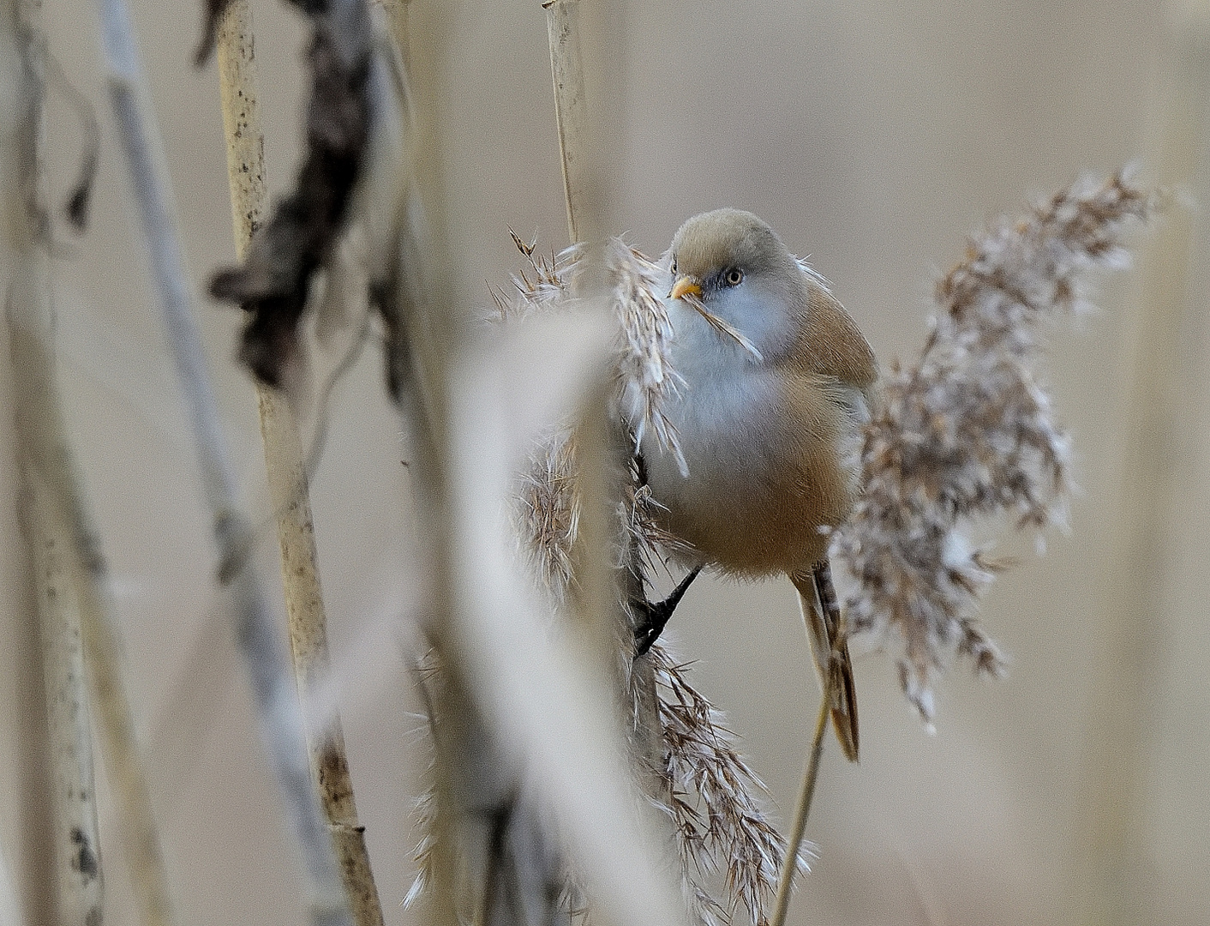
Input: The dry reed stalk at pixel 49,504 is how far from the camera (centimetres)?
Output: Estimated at 36 cm.
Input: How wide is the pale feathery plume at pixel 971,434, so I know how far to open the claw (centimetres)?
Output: I'd put it at 4 cm.
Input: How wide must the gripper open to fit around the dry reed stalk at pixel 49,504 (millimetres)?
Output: About 9 mm.
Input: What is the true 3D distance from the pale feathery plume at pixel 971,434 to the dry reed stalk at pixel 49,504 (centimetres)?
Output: Close to 19 cm.
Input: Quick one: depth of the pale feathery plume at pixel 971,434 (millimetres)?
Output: About 367 mm from the camera.
